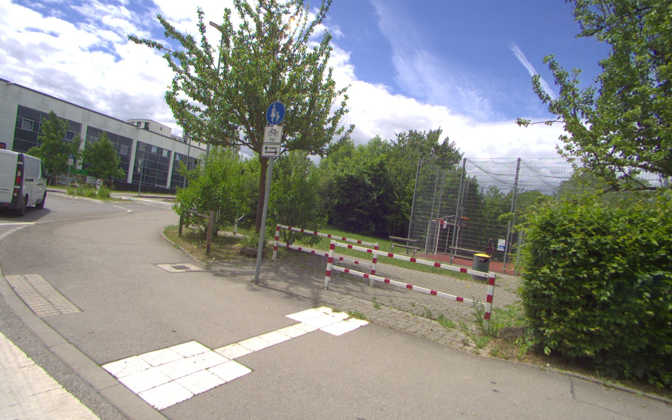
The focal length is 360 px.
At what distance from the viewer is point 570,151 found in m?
6.52

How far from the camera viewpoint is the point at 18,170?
10.5 m

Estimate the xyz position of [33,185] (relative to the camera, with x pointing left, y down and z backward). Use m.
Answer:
(10.12, -0.78, -11.94)

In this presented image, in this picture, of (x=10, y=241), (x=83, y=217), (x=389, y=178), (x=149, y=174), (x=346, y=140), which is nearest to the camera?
(x=10, y=241)

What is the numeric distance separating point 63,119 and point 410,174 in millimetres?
42894

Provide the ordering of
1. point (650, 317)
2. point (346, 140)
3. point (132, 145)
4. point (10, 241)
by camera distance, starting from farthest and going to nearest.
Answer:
point (132, 145) > point (346, 140) > point (10, 241) > point (650, 317)

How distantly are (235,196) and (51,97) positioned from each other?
4565 cm

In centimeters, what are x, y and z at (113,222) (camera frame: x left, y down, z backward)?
(762, 41, -1220)

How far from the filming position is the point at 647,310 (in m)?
3.72

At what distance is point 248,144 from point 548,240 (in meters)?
7.32

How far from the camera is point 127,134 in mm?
53025

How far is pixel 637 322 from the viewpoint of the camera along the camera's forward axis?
147 inches

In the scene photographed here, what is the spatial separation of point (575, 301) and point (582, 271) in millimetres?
357

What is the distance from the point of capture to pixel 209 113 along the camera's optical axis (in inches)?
332

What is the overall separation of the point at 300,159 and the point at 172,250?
20.9 meters

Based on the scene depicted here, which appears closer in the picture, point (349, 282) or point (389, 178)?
point (349, 282)

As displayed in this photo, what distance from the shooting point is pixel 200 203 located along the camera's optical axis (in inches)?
406

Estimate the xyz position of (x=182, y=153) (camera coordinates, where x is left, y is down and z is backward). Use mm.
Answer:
(27542, -9720, -64192)

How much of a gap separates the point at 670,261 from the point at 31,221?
14.2 meters

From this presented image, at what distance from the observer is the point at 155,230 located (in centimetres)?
1131

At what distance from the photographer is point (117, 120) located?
51.1 m

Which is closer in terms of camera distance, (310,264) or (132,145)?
(310,264)

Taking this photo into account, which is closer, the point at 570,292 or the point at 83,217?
the point at 570,292
